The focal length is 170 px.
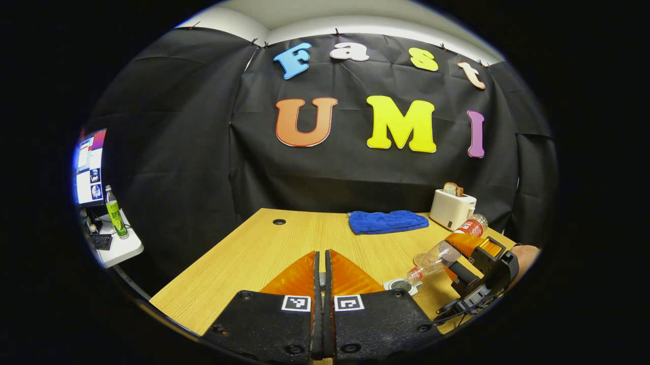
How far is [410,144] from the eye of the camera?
66.4 cm

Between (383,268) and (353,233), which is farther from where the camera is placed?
(353,233)

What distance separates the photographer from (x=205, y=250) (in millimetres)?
603

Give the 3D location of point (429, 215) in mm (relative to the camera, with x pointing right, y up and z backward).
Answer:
(521, -169, -663)

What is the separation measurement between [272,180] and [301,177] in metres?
0.152

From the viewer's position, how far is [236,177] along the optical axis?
786mm

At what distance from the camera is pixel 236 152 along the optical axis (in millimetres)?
770

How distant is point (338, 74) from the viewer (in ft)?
2.290

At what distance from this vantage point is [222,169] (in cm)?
71.7

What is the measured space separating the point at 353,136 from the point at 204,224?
0.870 m

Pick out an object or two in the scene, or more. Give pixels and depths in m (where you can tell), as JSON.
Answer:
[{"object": "white toaster", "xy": [452, 208], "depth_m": 0.504}, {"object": "folded blue cloth", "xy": [387, 221], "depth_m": 0.595}, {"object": "green bottle", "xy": [116, 218]}, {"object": "monitor", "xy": [90, 168]}, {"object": "wooden table", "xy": [264, 249], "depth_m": 0.409}]

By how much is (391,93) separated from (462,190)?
24.55 inches

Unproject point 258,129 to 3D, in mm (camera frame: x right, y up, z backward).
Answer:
(-339, 335, -757)

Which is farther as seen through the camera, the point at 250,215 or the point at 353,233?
the point at 250,215

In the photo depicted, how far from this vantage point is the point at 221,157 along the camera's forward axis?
70.3 cm

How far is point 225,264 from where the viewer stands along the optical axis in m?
0.298

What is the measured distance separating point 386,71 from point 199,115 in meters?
0.988

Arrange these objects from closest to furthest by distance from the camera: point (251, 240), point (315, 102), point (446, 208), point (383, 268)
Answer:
1. point (383, 268)
2. point (251, 240)
3. point (446, 208)
4. point (315, 102)
